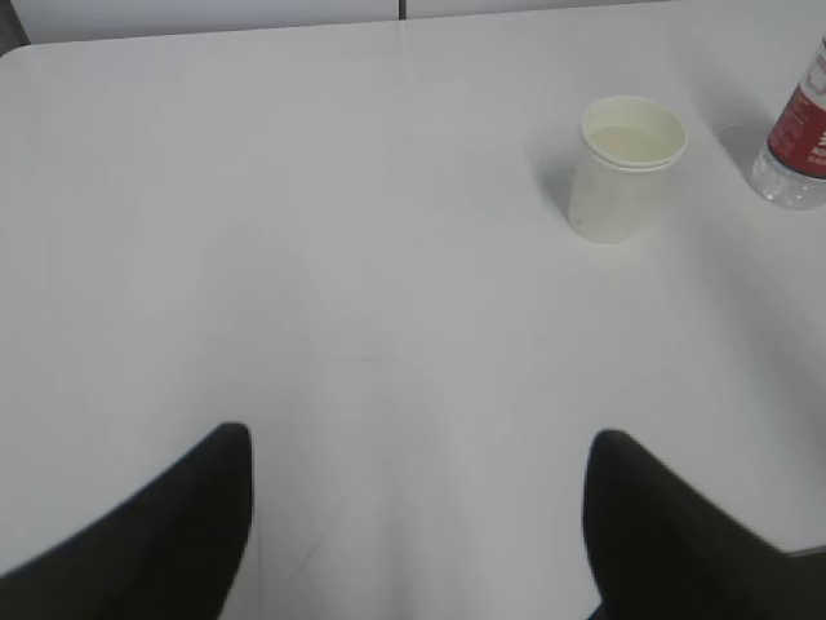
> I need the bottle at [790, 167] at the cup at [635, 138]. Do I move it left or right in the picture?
left
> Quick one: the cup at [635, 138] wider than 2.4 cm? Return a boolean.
true
